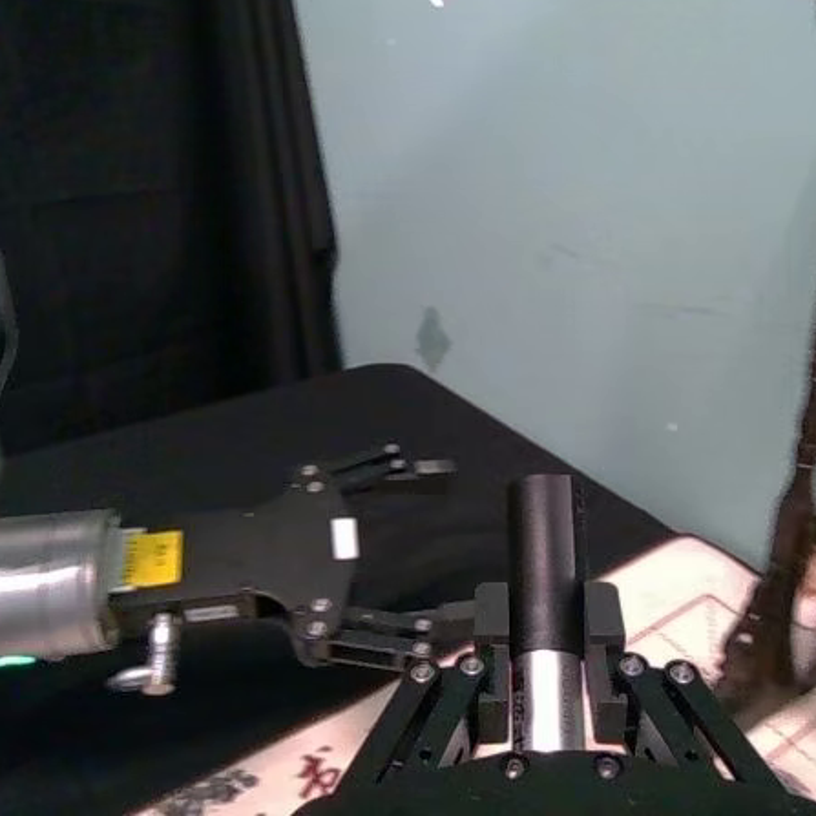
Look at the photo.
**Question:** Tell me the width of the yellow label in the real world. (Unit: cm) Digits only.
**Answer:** 2.1

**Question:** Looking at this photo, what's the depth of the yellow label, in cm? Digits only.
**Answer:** 28.2

